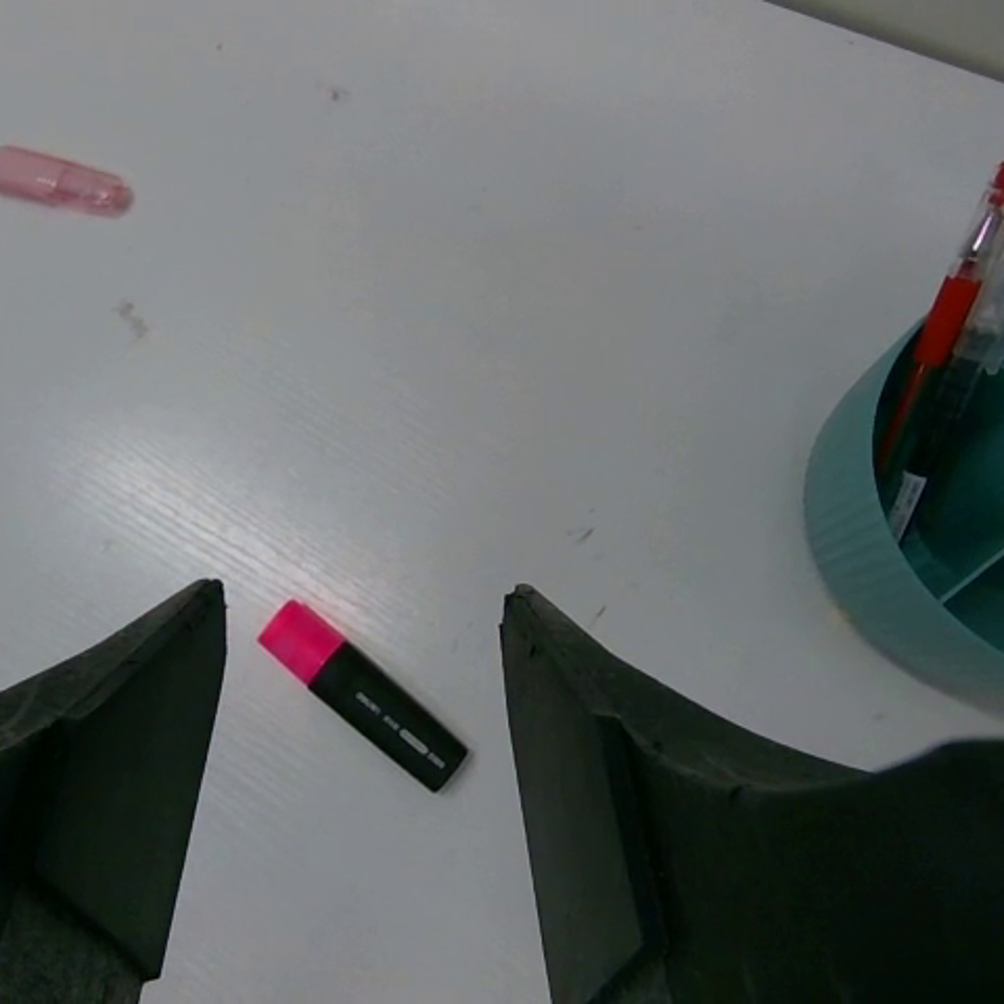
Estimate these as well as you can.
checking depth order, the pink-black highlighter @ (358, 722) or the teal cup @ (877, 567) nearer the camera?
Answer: The teal cup
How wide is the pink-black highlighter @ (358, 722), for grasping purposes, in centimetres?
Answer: 2.7 cm
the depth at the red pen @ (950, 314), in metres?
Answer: 0.271 m
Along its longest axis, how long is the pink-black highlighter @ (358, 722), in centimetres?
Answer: 10.6 cm
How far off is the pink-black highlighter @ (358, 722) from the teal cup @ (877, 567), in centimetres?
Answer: 21.2 cm
